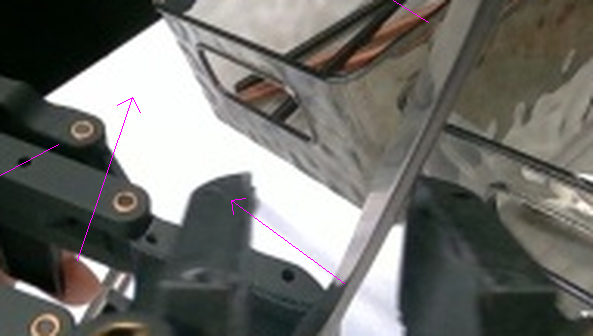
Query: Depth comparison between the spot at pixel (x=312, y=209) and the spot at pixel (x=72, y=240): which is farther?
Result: Looks like the spot at pixel (x=312, y=209).
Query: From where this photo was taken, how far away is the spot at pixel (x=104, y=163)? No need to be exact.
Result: I'd estimate 0.15 m.
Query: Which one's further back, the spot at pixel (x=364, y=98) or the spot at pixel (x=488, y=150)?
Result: The spot at pixel (x=364, y=98) is the more distant one.
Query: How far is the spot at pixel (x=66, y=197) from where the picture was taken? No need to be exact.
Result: 0.14 m from the camera.
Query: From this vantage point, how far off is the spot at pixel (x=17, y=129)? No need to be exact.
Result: The spot at pixel (x=17, y=129) sits about 0.15 m away.
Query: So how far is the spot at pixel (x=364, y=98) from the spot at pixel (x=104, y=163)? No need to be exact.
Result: Around 0.11 m.
